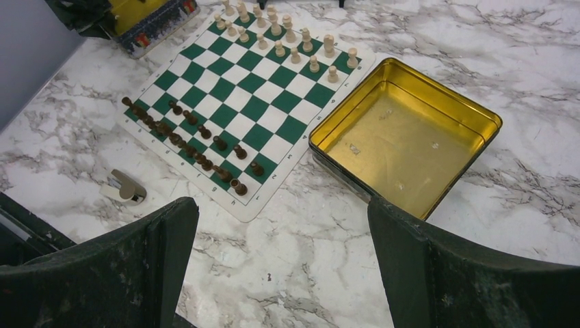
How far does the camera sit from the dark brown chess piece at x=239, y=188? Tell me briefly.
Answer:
About 0.404 meters from the camera.
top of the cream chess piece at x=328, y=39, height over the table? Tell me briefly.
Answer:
Its top is 0.035 meters up.
